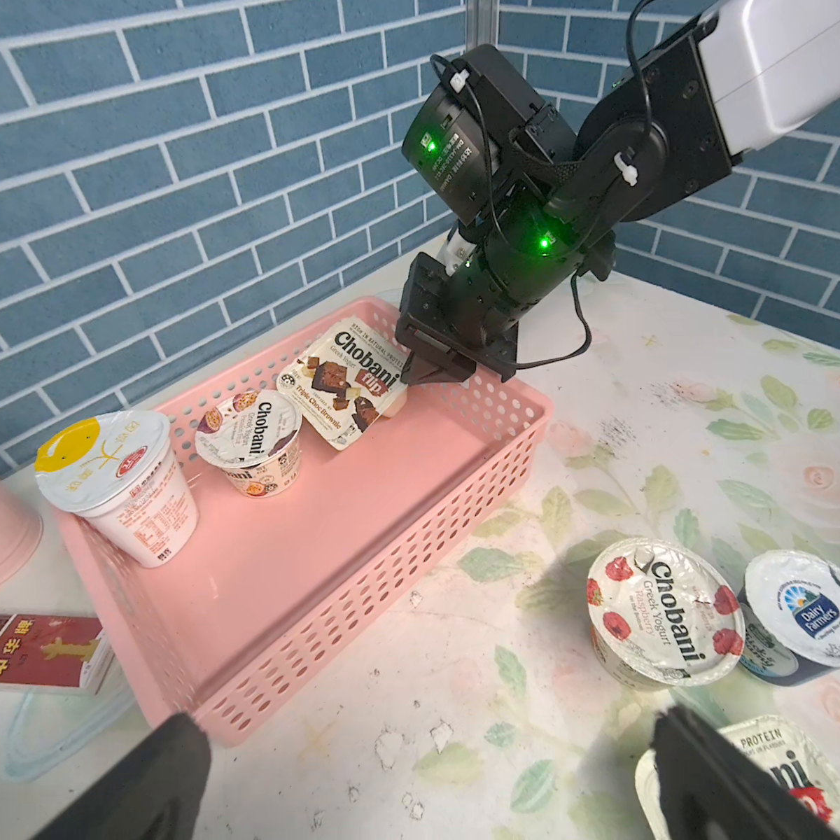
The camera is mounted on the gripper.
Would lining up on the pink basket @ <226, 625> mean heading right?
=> no
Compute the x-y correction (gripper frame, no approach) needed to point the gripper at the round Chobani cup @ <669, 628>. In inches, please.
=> right: 6.2 in, down: 5.7 in
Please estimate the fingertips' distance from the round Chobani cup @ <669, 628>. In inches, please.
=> approx. 10.5 in
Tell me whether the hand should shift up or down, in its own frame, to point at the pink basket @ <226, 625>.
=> down
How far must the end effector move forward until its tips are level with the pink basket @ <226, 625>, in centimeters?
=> approx. 20.5 cm
